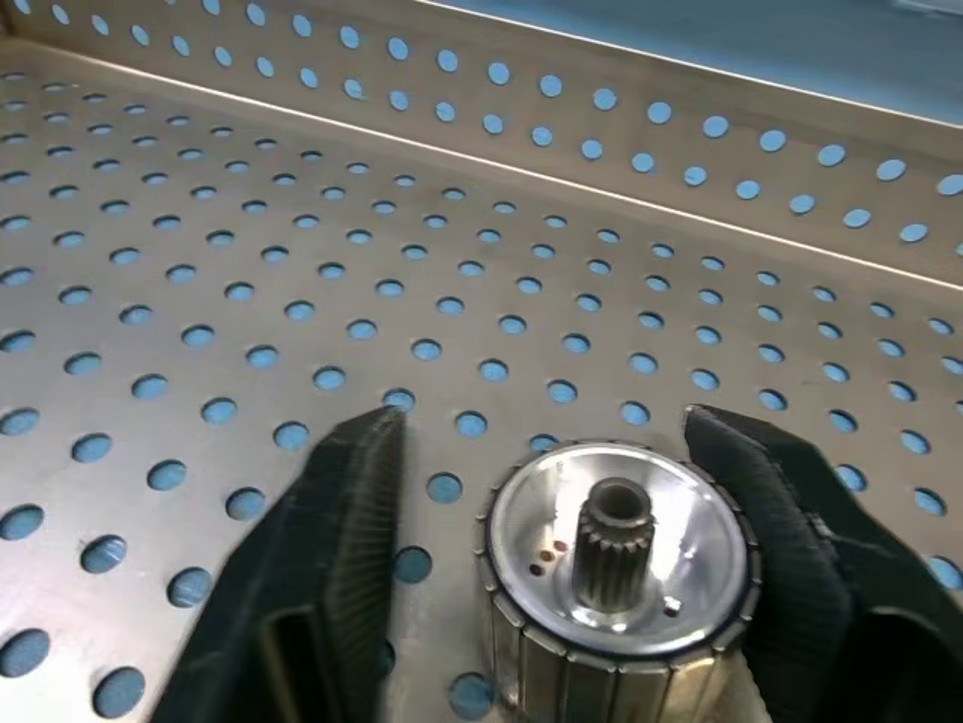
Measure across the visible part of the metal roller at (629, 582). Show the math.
Physical span ≈ 3.3 cm
Edges: (483, 582), (757, 582)
Span in the image = 757 - 483 = 274 px
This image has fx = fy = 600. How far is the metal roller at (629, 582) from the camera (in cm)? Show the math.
Depth = focal length * physical span / span in the image = 600 * 3.3 / 274 = 7.2 cm
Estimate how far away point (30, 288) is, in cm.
13.3
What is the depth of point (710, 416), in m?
0.103
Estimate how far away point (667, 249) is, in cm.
16.6
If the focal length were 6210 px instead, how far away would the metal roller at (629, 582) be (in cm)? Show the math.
Depth = focal length * physical span / span in the image = 6210 * 3.3 / 274 = 74.8 cm
